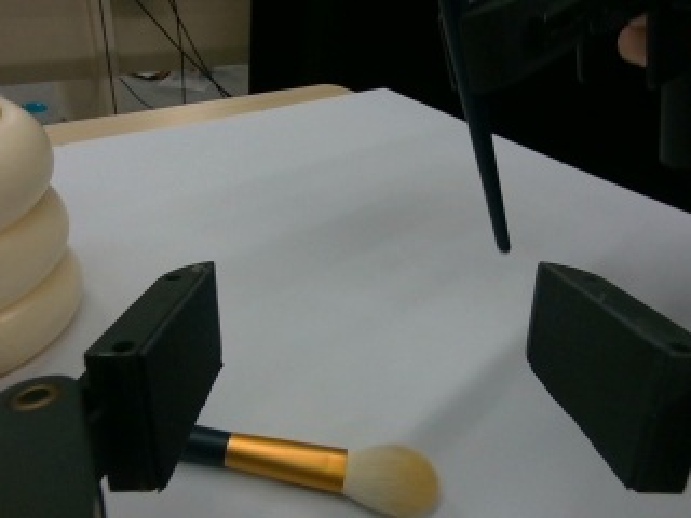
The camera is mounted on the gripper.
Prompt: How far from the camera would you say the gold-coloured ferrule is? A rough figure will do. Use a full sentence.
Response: The gold-coloured ferrule has a depth from the camera of 0.18 m.

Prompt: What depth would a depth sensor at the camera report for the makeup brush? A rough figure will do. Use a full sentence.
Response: In camera coordinates, the makeup brush has a depth of 0.17 m.

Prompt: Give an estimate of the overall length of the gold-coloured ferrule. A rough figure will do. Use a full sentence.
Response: In real life, the gold-coloured ferrule is about 0.05 m long.

